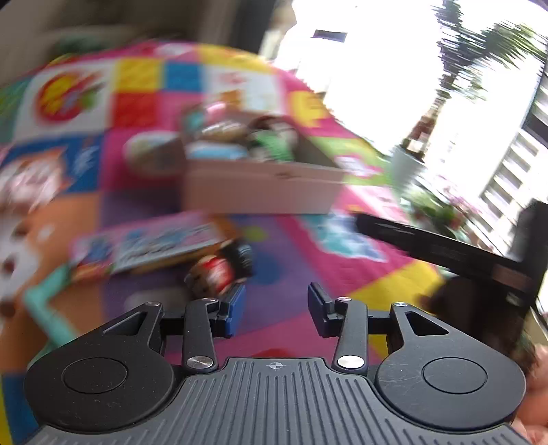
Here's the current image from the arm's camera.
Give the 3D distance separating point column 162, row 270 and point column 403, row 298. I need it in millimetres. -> 253 mm
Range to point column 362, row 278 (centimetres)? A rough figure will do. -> 27 cm
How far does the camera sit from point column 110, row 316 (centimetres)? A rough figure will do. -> 15 cm
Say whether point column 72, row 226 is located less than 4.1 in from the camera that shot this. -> No
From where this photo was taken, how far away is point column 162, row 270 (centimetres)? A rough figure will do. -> 20 cm
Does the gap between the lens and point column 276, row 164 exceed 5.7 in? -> Yes
